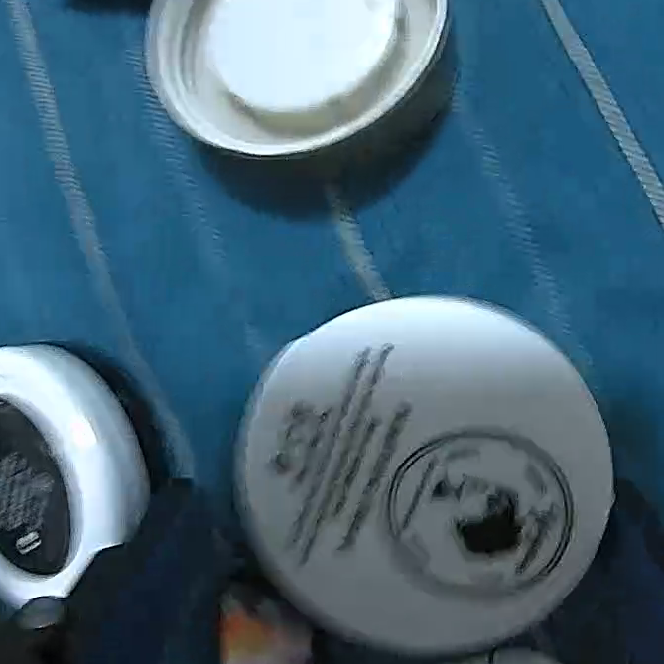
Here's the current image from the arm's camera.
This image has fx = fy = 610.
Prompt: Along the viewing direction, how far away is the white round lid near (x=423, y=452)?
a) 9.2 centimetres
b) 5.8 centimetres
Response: a) 9.2 centimetres

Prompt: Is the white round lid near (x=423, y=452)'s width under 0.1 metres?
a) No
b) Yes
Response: b) Yes

